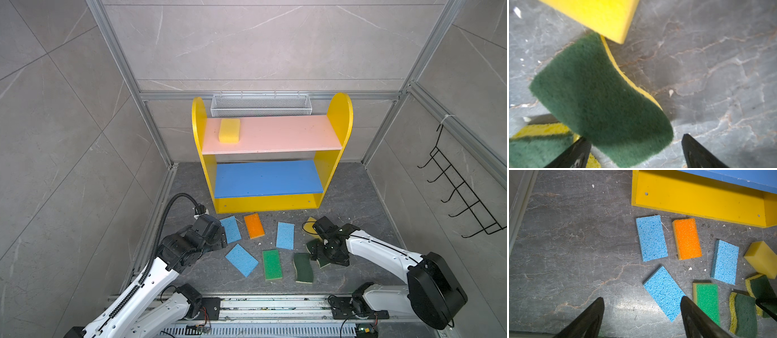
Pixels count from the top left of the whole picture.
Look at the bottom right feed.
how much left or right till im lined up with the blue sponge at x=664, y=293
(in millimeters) 61 millimeters to the right
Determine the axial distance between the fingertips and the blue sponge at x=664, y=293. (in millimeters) About 117 millimeters
